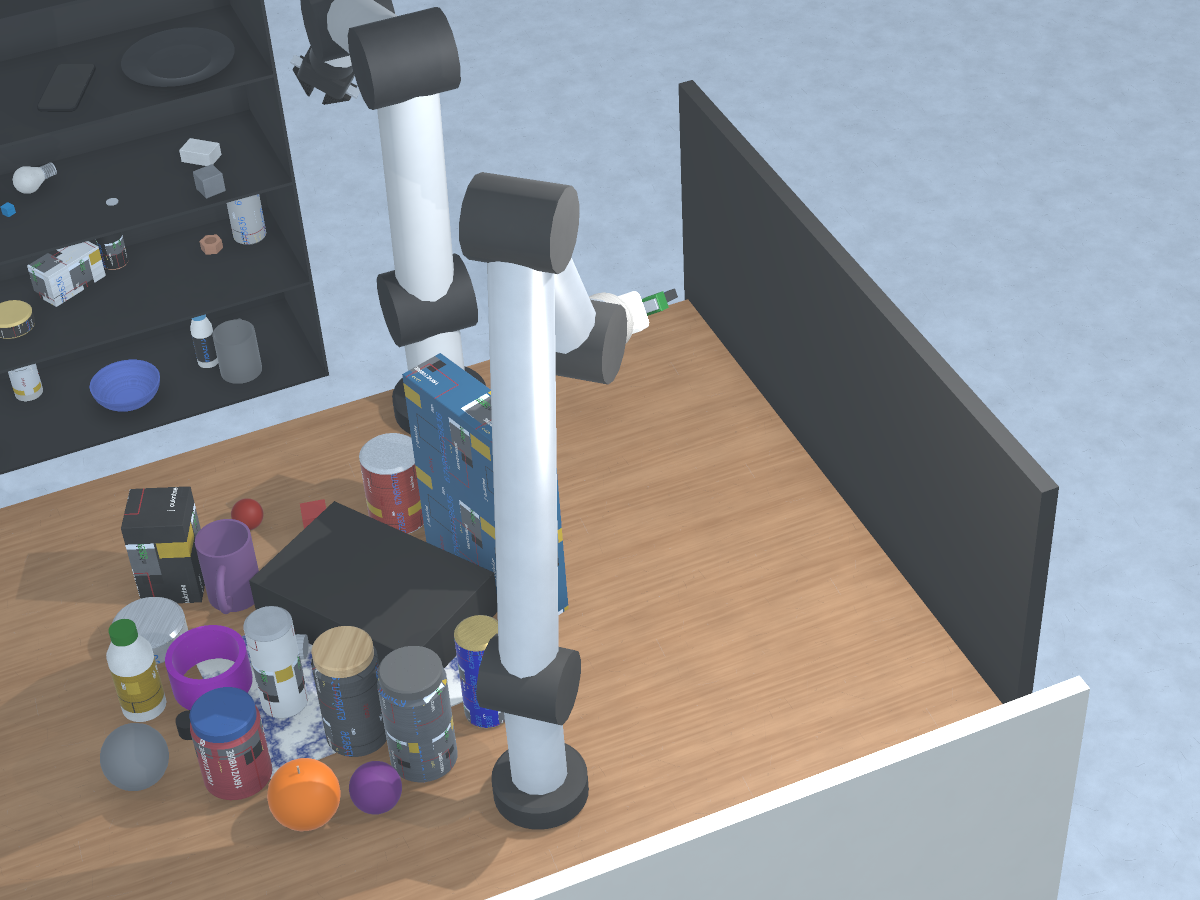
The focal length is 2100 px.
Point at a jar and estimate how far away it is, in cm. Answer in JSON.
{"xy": [417, 714], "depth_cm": 221.0}
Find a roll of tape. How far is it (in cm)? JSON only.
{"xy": [203, 650], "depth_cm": 242.8}
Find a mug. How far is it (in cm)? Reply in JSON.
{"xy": [227, 564], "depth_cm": 244.7}
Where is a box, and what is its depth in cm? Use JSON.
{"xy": [163, 543], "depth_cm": 244.7}
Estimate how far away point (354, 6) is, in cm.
257.4
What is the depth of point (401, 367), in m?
4.32
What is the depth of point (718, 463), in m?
2.65
